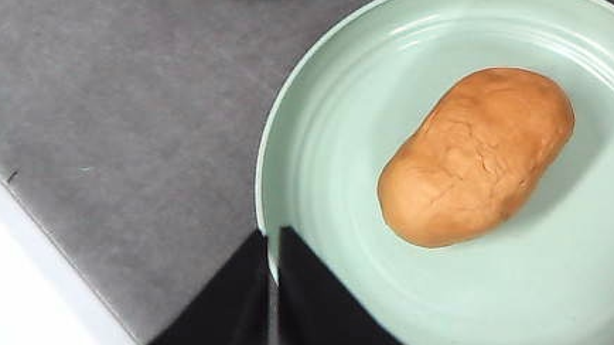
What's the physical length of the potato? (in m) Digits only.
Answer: 0.089
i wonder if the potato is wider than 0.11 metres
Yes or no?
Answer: no
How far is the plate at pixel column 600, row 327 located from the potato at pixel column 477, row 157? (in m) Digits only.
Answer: 0.089
